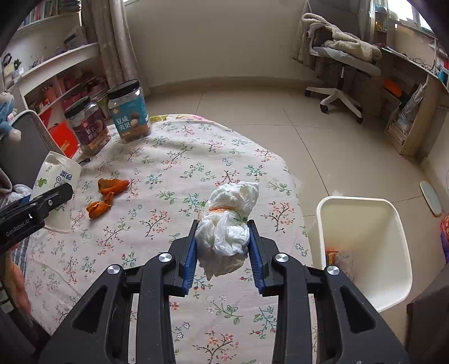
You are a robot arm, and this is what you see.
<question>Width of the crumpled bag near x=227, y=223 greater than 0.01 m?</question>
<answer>Yes</answer>
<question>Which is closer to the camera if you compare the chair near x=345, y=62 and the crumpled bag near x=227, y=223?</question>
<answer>crumpled bag</answer>
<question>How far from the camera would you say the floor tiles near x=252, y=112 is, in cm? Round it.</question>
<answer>106</answer>
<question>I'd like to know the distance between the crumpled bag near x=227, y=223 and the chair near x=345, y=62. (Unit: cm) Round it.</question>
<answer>127</answer>
